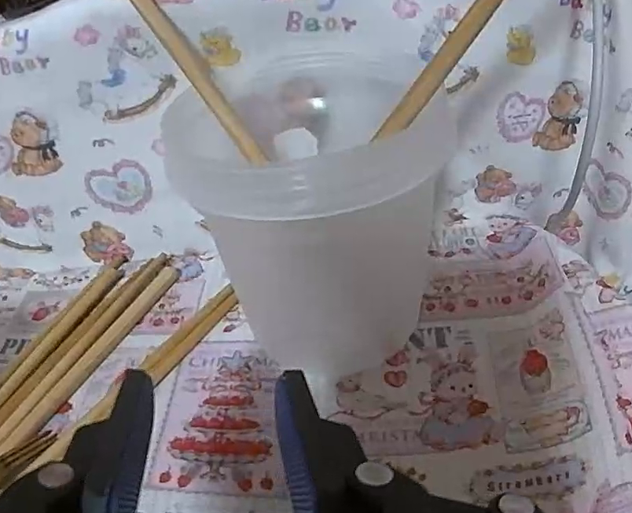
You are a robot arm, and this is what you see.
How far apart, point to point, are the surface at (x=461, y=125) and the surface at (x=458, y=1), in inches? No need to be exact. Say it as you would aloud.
two inches
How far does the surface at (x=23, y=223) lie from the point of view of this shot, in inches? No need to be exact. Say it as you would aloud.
nine inches
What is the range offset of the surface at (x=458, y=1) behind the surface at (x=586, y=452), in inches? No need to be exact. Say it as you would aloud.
one inch
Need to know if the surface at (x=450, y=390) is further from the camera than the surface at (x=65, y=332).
no
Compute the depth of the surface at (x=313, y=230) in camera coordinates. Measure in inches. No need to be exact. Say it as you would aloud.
five inches
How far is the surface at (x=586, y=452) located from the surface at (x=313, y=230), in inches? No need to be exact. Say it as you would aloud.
five inches
